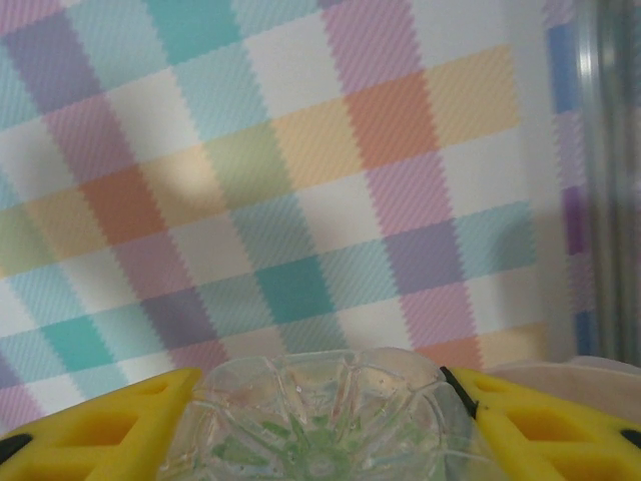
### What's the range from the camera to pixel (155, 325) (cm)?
56.6 centimetres

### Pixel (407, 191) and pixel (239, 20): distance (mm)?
264 millimetres

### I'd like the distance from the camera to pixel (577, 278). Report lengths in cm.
49.7 centimetres

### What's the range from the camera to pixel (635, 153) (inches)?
15.9 inches

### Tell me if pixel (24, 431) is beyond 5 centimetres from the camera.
yes

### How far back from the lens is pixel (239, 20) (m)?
0.413 metres

